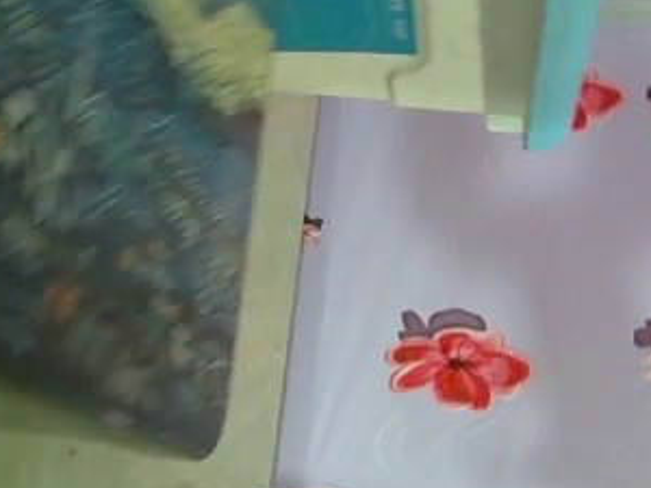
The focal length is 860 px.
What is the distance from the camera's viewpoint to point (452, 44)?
34.8 cm

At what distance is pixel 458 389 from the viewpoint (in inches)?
28.39

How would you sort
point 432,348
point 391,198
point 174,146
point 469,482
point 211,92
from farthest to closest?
point 391,198 → point 432,348 → point 469,482 → point 211,92 → point 174,146

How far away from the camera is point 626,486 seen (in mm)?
675

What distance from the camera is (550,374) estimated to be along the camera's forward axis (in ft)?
2.346

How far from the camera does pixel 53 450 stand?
0.302m

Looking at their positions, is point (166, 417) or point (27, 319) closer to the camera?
point (27, 319)

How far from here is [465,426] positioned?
0.709 meters

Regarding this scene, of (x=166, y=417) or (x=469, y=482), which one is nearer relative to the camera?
(x=166, y=417)

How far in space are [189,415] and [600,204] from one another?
0.643 metres

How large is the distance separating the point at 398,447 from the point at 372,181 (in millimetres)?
246

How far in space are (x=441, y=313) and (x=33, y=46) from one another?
65.5 centimetres

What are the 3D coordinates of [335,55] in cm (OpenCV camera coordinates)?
(0.4, -8.3, 37.3)

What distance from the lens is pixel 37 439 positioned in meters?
0.291

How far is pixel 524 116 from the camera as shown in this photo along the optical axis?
376 mm

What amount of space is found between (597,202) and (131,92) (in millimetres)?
675

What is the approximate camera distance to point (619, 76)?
80.5 cm

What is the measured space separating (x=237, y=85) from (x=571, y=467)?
0.566 meters

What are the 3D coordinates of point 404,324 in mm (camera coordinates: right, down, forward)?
(68, 69, 748)

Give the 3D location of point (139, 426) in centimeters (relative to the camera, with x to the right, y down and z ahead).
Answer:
(-3.5, 3.4, 15.8)

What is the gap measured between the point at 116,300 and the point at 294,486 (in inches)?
23.55

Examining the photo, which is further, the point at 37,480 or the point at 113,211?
the point at 37,480

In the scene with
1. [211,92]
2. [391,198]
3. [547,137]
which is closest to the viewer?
[211,92]
